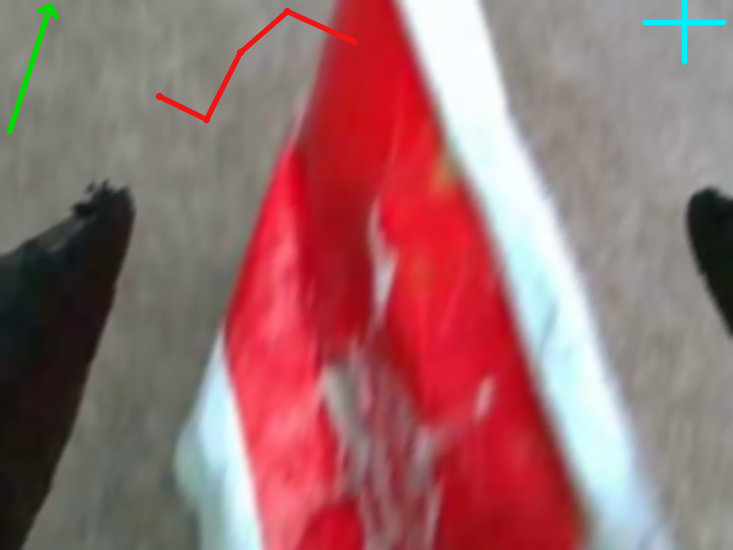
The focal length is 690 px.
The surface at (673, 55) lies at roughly 287 mm from the camera.
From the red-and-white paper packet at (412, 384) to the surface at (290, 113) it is 108 mm.
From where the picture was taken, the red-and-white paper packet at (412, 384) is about 110 mm away.
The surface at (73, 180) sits 171 mm from the camera.
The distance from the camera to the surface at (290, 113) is 202 mm.
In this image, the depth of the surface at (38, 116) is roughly 174 mm.
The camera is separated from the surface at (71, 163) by 172 mm.
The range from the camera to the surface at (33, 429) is 88 mm.
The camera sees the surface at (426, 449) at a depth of 107 mm.
